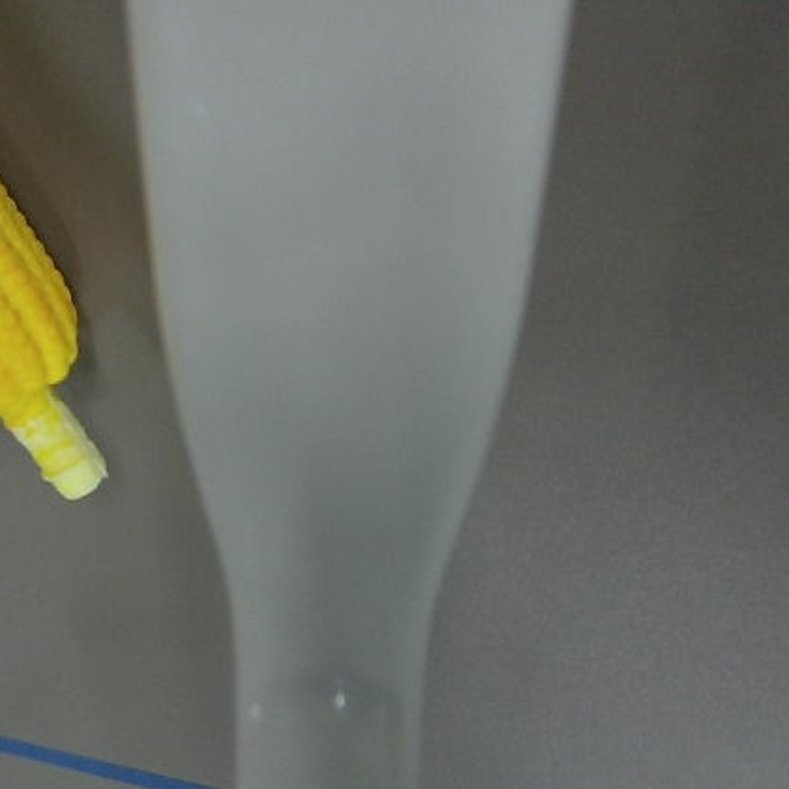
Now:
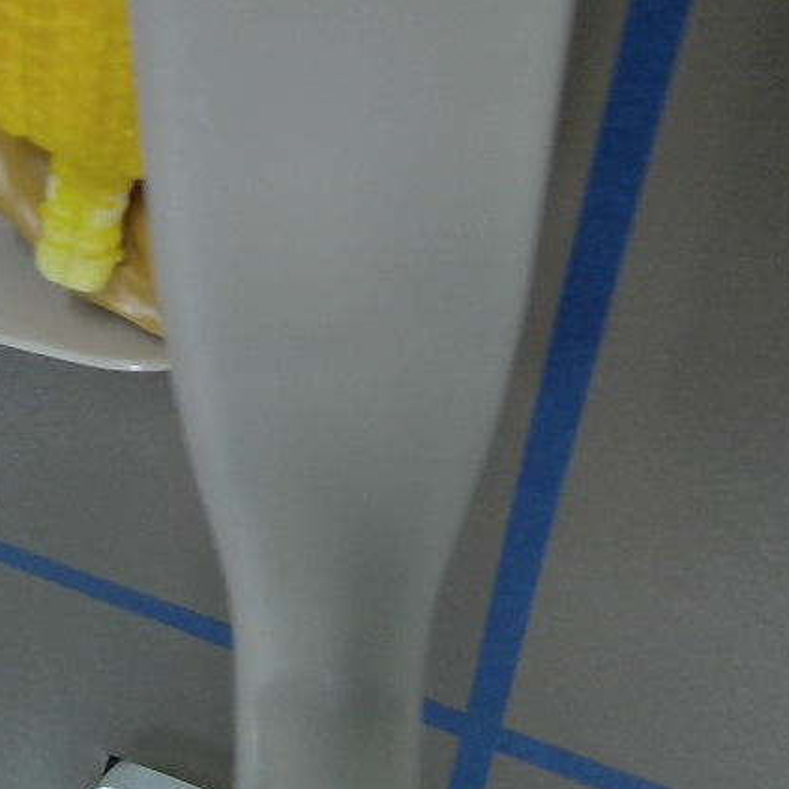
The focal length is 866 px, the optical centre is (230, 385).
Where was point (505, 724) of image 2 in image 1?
out of view
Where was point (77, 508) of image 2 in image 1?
out of view
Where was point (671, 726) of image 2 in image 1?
out of view
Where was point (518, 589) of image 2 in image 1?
out of view
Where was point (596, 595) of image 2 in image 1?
out of view
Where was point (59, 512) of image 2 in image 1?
out of view
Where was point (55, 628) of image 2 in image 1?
out of view
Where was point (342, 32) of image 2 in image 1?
out of view
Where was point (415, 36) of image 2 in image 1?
out of view
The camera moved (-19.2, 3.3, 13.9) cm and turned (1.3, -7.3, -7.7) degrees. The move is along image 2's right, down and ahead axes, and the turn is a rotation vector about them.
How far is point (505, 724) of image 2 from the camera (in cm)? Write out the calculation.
Match in image 1: out of view, so can't triangulate
Depth by eye ≈ 24.2 cm
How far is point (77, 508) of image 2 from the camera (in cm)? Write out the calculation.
Match in image 1: out of view, so can't triangulate
Depth by eye ≈ 28.6 cm
